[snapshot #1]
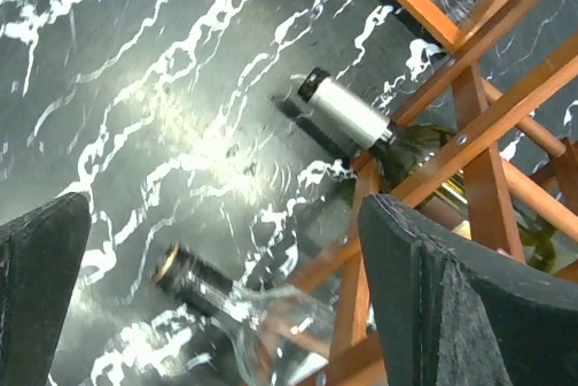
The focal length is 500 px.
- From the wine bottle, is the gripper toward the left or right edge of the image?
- left
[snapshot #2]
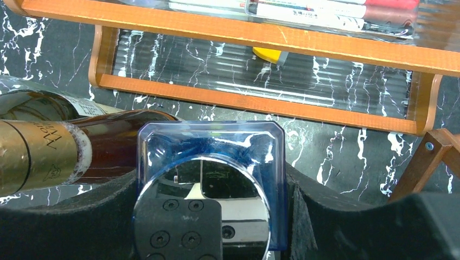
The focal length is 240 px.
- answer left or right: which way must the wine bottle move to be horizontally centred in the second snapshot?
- right
